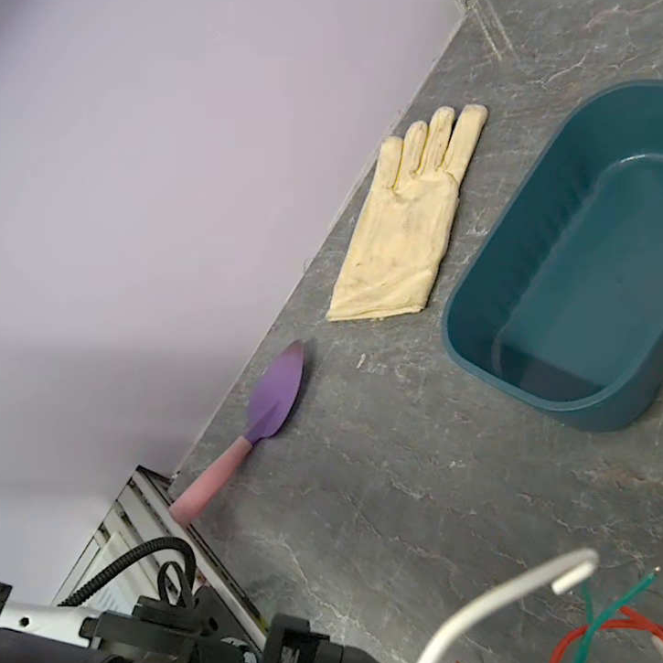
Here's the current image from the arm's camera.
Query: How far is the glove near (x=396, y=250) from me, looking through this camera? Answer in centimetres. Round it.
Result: 63 cm
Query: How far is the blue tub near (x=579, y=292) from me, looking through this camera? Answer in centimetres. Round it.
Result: 49 cm
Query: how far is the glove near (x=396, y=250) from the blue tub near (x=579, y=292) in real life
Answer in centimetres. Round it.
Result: 21 cm
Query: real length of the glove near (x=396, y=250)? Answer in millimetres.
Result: 245 mm
